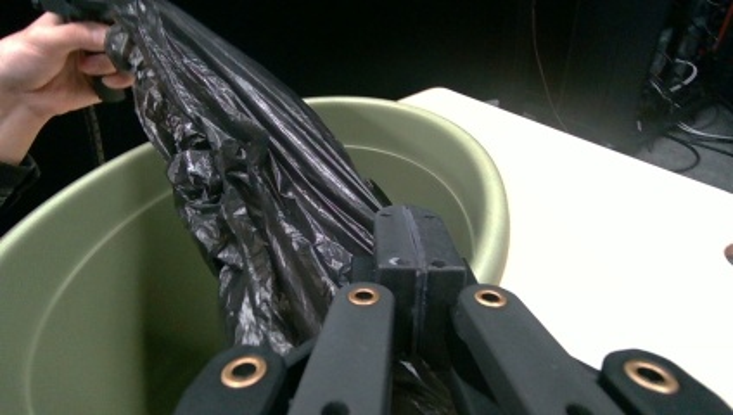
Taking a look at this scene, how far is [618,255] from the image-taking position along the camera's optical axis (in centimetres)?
35.6

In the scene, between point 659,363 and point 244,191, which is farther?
point 244,191

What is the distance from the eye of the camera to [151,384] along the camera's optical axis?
218mm

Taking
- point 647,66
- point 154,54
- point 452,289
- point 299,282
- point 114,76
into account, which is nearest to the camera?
point 452,289

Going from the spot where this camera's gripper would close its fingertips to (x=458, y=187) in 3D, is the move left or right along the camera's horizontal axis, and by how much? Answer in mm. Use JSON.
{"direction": "right", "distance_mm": 37}

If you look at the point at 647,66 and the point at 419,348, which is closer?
the point at 419,348

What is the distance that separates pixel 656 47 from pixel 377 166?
1.487 metres

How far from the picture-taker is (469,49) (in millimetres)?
1428

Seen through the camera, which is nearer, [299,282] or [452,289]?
[452,289]

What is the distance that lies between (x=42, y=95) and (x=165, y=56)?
0.701 ft

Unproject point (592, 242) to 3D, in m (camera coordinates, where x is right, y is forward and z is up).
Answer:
(0.225, 0.372, -0.035)

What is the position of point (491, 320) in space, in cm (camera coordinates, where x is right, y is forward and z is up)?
(2.1, 6.3, -1.9)

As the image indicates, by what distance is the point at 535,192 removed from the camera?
446 millimetres

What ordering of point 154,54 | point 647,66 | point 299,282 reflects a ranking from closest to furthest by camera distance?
point 299,282 → point 154,54 → point 647,66

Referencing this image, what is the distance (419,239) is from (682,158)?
1.892 metres

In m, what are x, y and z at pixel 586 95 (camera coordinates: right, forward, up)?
(0.849, 1.434, 0.428)

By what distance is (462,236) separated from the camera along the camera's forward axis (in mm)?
180

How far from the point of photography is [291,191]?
13.4 centimetres

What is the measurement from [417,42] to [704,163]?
3.985 feet

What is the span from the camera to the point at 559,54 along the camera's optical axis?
4.619 feet

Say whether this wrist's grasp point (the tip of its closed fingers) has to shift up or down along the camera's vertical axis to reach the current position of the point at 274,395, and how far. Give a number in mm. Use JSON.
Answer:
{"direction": "down", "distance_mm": 19}

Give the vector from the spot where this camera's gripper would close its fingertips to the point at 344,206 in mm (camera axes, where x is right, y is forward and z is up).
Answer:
(-16, 16, 7)

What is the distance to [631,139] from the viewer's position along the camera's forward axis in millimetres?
1474

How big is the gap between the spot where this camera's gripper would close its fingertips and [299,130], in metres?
0.064

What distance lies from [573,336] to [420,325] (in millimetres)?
280

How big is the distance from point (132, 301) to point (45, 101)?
0.208 meters

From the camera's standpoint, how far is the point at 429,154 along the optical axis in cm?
20.4
